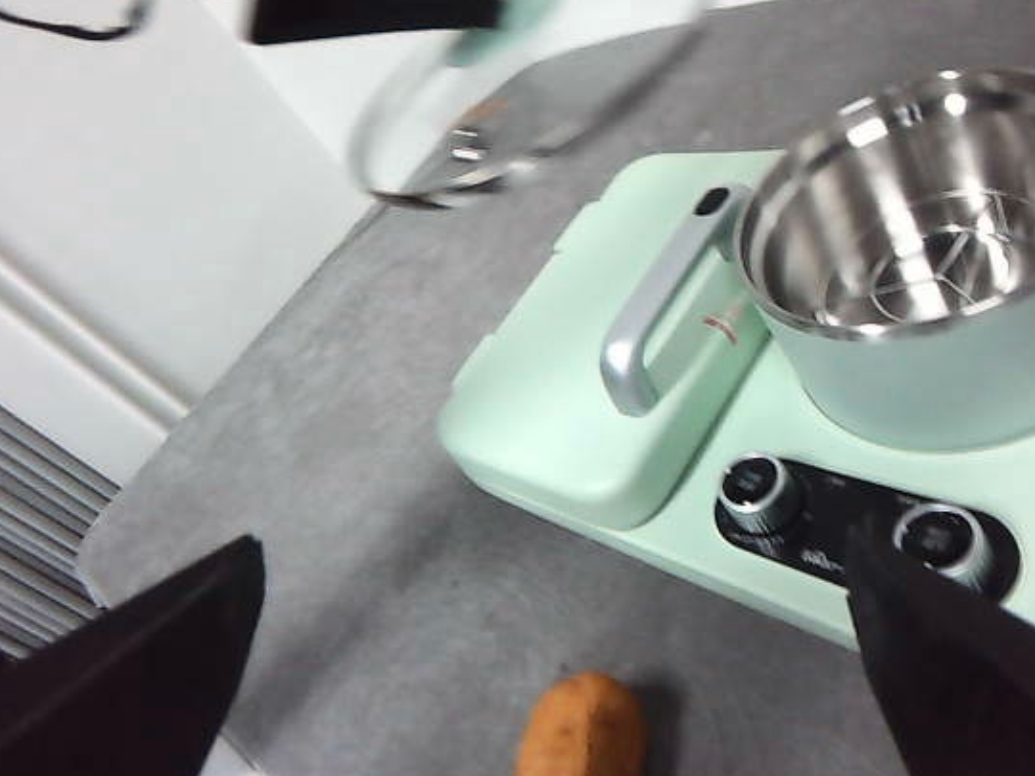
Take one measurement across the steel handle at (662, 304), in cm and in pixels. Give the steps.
Real size ≈ 12.9 cm
Opposite edges: (615, 403), (718, 187)
Apparent size = √((718 − 615)² + (403 − 187)²) = 239 px
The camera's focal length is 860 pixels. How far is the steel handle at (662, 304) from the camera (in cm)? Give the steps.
Depth = focal length × real size / apparent size = 860 × 12.9 / 239 = 46.4 cm
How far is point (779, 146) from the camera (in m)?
0.671
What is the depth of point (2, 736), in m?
0.074
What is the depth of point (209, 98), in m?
1.510
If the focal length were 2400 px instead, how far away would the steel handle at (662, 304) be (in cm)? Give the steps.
Depth = focal length × real size / apparent size = 2400 × 12.9 / 239 = 129.5 cm
